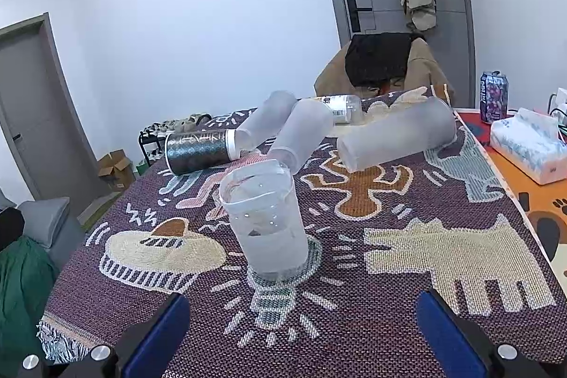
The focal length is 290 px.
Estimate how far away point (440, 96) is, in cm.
57.6
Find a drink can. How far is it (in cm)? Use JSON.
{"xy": [493, 84], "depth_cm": 45.4}
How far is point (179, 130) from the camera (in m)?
1.93
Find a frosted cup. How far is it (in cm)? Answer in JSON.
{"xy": [264, 219], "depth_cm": 23.8}
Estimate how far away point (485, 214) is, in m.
0.30
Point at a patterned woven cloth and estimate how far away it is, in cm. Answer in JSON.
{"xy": [316, 369], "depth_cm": 20.1}
